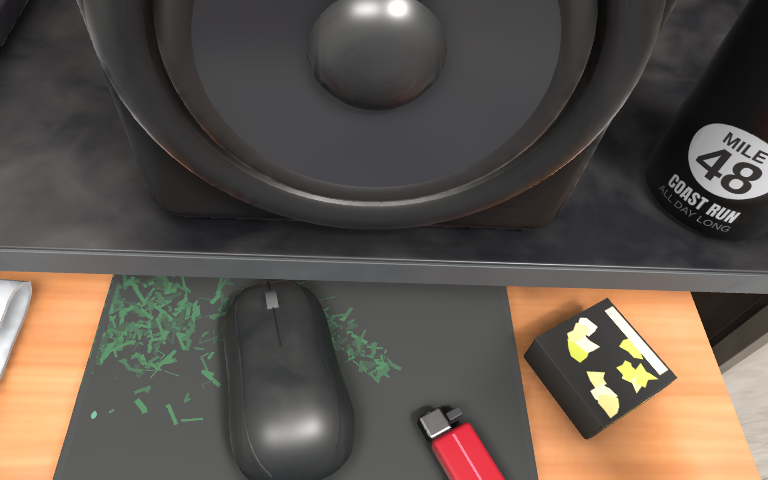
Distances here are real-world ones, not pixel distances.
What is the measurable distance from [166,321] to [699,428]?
316 mm

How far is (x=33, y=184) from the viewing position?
26.1 cm

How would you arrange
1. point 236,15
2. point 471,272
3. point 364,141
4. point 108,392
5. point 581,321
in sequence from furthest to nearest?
point 581,321 > point 108,392 > point 471,272 > point 364,141 > point 236,15

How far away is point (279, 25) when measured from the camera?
171 mm

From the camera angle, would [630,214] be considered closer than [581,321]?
Yes

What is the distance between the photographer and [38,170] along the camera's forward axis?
10.48 inches

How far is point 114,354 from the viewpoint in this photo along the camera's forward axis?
1.062 ft

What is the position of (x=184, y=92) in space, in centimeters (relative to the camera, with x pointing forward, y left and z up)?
(18.0, 6.2, 4.6)

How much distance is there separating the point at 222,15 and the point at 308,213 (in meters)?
0.086

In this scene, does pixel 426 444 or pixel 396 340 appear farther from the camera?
pixel 396 340

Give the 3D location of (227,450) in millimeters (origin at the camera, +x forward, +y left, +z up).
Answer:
(301, 82, -110)

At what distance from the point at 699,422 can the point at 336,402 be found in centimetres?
21.4

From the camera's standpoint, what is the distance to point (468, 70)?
0.186 m

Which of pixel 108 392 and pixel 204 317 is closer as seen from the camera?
pixel 108 392

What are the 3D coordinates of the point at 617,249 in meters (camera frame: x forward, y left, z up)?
(0.270, -0.109, -0.004)

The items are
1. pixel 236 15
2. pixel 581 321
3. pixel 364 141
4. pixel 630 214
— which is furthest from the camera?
pixel 581 321

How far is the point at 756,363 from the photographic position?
1.681 ft

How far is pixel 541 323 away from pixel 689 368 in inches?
3.66

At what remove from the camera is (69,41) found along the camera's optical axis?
1.049 feet

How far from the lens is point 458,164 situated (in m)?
0.214

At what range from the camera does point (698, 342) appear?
36.7 centimetres

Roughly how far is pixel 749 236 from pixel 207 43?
25.5cm

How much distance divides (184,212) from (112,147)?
0.214 feet
